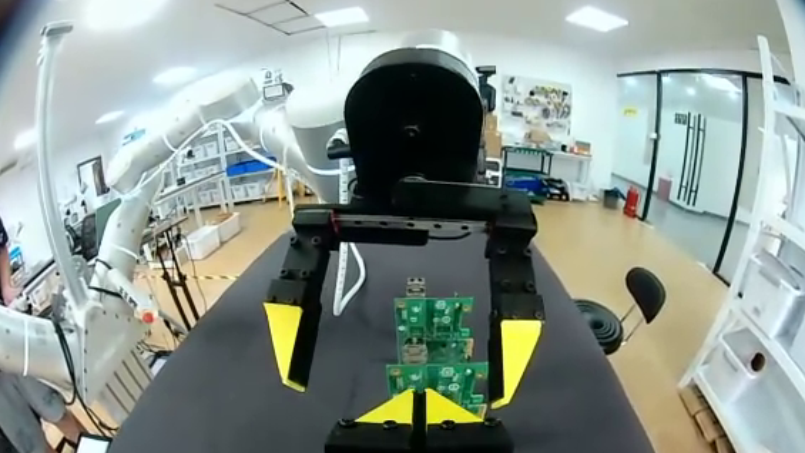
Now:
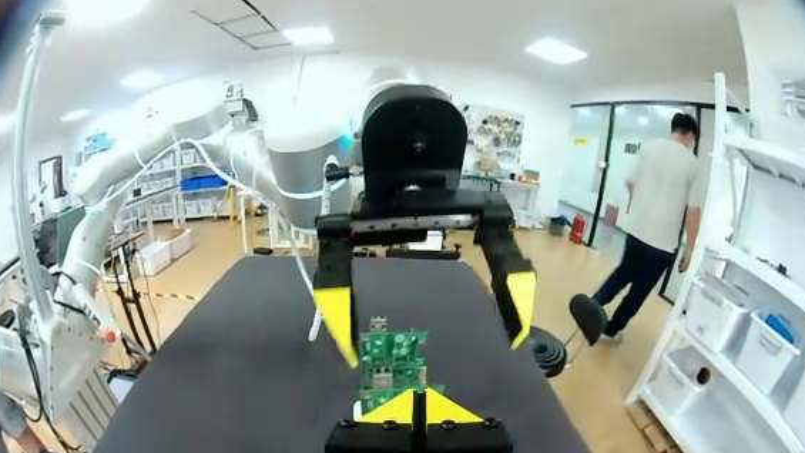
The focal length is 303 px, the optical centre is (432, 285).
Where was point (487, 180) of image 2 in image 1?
[539, 152]
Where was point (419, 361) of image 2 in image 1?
[464, 331]
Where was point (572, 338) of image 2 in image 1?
[628, 314]
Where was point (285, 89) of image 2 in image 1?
[324, 70]
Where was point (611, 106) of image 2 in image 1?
[658, 75]
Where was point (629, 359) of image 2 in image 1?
[686, 338]
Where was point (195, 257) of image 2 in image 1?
[245, 238]
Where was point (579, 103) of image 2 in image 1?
[625, 72]
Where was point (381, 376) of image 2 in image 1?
[414, 350]
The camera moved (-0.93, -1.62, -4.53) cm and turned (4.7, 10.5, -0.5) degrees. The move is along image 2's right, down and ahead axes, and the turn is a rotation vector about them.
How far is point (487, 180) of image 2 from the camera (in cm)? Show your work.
Same point in image 1: (539, 152)
Lens distortion: too large to triangulate
Depth by eye ≈ 420.1 cm
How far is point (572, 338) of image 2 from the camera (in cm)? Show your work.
Same point in image 1: (628, 314)
Lens distortion: too large to triangulate
Depth by eye ≈ 188.6 cm
